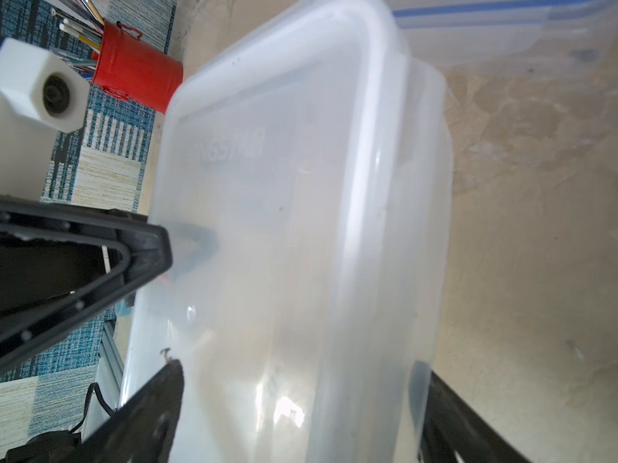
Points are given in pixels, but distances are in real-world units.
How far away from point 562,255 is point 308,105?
13.0cm

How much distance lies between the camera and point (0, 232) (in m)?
0.087

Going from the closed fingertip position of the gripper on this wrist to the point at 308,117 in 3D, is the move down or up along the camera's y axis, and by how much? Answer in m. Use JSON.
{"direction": "up", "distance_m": 0.086}

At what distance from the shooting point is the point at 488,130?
147mm

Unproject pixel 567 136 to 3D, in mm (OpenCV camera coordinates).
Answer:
(120, -41, 127)

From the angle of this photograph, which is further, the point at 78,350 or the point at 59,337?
the point at 78,350

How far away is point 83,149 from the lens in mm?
515

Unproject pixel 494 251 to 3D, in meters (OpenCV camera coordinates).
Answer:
(0.096, 0.010, 0.141)

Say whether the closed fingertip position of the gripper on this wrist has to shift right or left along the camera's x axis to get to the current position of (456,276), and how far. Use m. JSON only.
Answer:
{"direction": "right", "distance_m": 0.086}

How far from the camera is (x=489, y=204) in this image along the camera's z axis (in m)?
0.144

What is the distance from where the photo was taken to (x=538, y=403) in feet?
0.409

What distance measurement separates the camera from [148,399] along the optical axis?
0.073 m

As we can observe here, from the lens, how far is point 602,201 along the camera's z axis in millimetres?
119

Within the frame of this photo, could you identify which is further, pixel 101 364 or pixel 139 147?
pixel 139 147

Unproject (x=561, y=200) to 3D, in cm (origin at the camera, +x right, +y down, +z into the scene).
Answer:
(11.6, -1.3, 12.7)

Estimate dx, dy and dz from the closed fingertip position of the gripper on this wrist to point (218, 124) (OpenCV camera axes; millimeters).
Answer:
(-40, -98, 28)

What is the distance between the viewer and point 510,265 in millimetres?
136

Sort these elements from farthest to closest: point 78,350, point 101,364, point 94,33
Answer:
point 78,350
point 101,364
point 94,33

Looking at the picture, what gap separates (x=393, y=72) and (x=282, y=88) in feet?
0.156

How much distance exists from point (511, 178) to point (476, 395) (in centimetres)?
10.6

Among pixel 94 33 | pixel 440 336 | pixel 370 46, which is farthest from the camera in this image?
pixel 94 33

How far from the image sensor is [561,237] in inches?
4.94

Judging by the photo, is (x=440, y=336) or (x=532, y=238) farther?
(x=440, y=336)

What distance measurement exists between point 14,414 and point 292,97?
768 mm

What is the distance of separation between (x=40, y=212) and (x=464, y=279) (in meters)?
0.193

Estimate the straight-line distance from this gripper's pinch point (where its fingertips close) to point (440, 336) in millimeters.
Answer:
97

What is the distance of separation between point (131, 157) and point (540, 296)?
2.328ft
